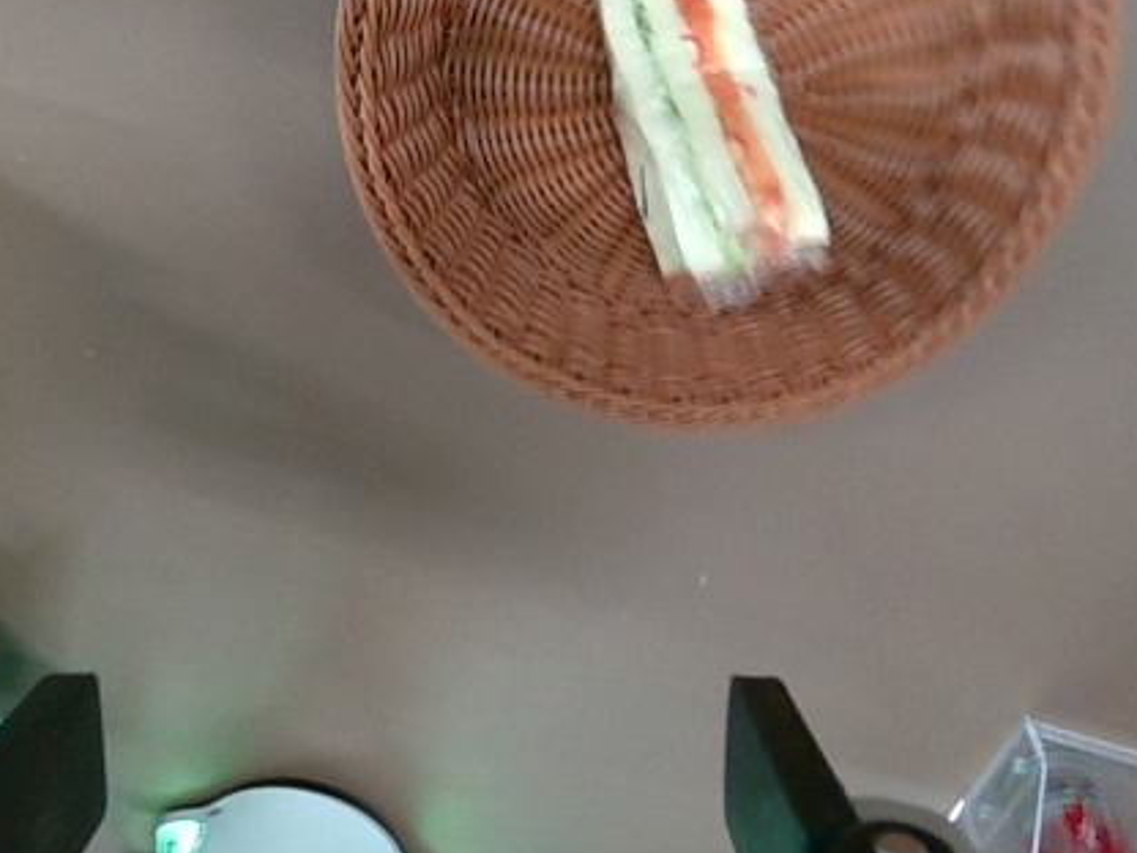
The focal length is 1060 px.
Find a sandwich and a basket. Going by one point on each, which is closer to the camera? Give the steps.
Sandwich: pixel (711, 107), depth ≈ 37.3 cm
Basket: pixel (441, 203), depth ≈ 46.3 cm
Compare the depths: 37.3 < 46.3
Closer to the camera: sandwich
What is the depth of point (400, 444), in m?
0.559
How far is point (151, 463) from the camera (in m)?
0.582
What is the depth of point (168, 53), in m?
0.478
